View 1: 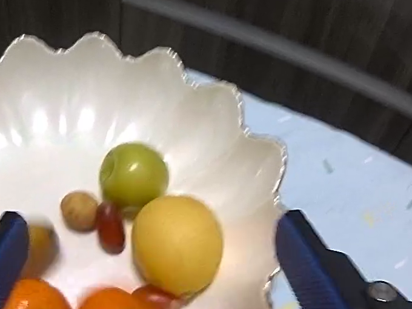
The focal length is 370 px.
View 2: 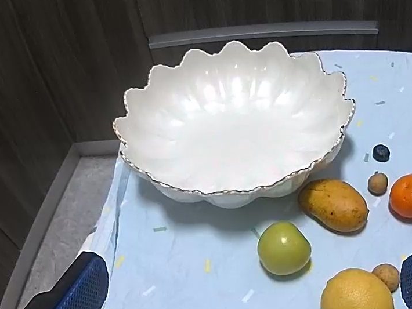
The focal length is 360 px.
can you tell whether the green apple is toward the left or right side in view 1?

Left

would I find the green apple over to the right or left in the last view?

Right

